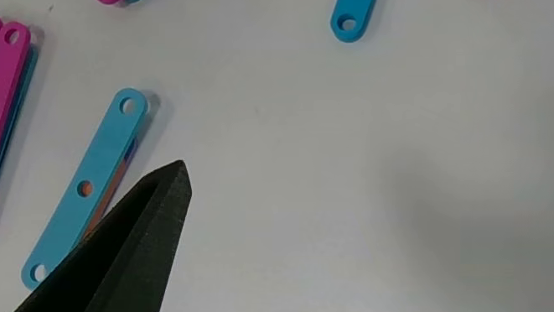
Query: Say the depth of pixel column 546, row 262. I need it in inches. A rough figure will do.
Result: 9 in
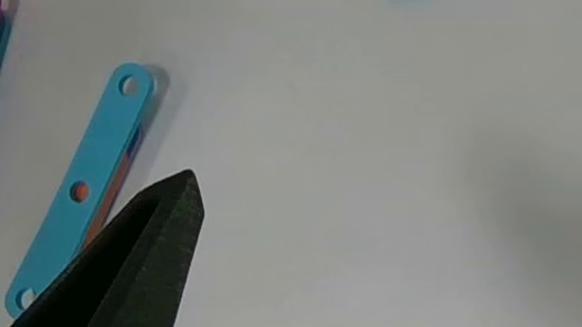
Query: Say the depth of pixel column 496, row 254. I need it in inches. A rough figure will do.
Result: 11 in
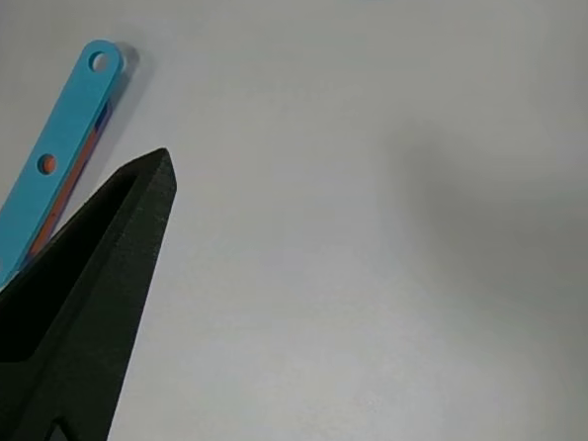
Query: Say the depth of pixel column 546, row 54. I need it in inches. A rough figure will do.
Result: 10 in
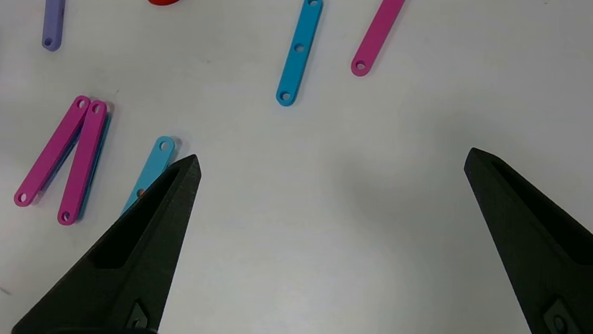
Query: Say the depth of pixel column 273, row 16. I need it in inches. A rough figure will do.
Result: 14 in
